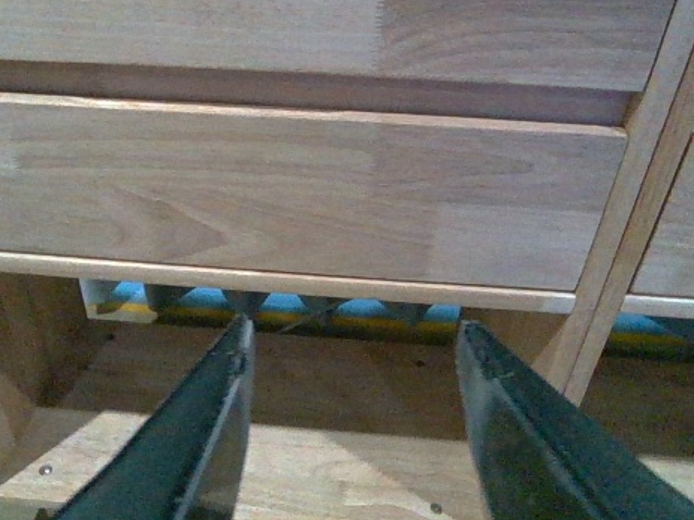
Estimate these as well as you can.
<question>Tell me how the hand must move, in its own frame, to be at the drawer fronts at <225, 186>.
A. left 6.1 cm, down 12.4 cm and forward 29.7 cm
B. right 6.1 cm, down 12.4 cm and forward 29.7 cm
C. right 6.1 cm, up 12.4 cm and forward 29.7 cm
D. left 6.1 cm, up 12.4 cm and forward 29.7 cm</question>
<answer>A</answer>
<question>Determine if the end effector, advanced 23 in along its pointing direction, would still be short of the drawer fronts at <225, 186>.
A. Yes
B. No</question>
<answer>B</answer>
